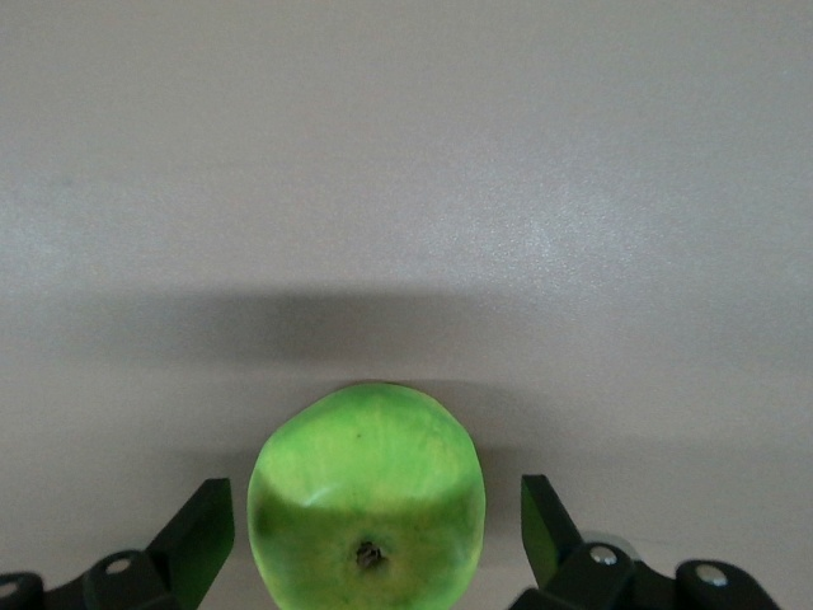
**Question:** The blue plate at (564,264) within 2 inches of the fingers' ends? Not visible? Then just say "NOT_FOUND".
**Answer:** NOT_FOUND

